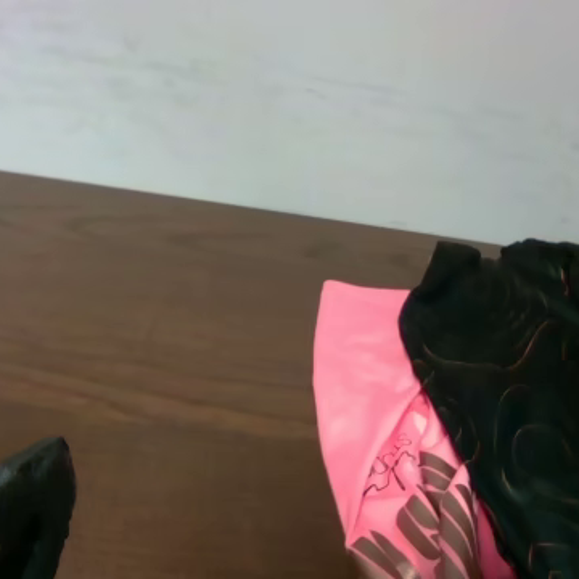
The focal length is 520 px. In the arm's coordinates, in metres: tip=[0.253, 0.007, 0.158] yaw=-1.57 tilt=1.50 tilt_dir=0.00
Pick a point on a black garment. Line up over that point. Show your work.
Black garment: at (566, 346)
Going straight down, the gripper lands: below the picture
Offset right in the picture ≈ 0.203 m
Offset up in the picture ≈ 0.269 m
Picture right, in the arm's axes = (cos(yaw), sin(yaw)) = (cos(-1.57), sin(-1.57)) = (0.001, -1.000)
Picture up, in the arm's axes = (-sin(yaw), cos(yaw)) = (1.000, 0.001)
Move = offset right · picture right + offset up · picture up = 0.203 · (0.001, -1.000) + 0.269 · (1.000, 0.001) = (0.269, -0.203) m
New position = tip + move = (0.253, 0.007) + (0.269, -0.203) = (0.522, -0.196) m
Distance to move = √(0.269² + (-0.203)²) = 0.337 m
Lined up to begin with (within 0.02 m)? 0.337 ≥ 0.02, so no
